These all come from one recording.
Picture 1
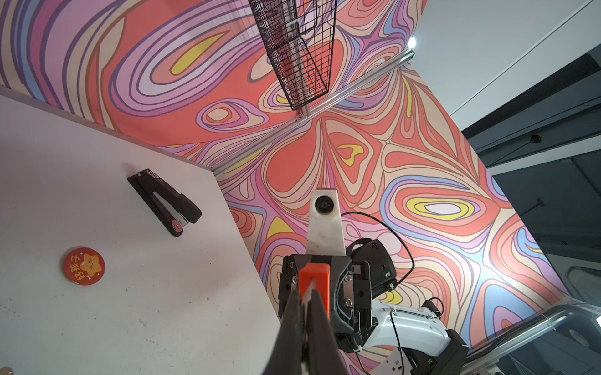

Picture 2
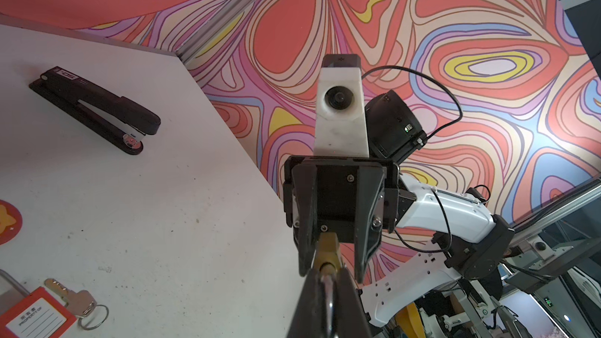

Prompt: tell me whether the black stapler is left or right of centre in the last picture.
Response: Left.

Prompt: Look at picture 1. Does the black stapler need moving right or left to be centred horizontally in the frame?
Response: Right.

